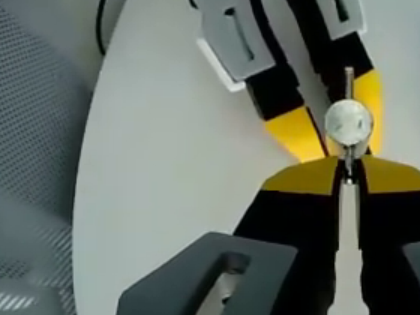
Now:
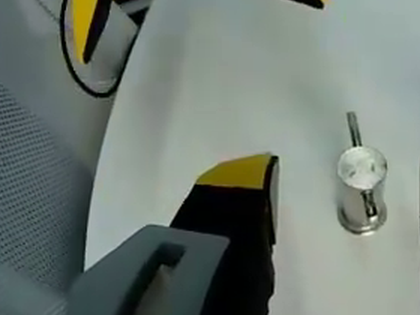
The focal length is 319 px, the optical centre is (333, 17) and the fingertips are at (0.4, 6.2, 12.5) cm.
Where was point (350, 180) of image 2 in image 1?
[335, 134]
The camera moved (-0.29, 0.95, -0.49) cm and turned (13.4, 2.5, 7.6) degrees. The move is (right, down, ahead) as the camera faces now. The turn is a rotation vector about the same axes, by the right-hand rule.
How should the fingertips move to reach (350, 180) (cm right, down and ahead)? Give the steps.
Match in image 1: (335, 134)
Lens distortion: too large to triangulate
Depth ≈ 10.5 cm
Right of the camera ≈ 0.6 cm
Down from the camera ≈ 5.9 cm
Offset = (right, down, depth) - fingertips = (0.6, 5.9, 10.5) - (0.4, 6.2, 12.5) = (0.2, -0.3, -2.0) cm
If I closed now, would that point be between the fingertips? yes
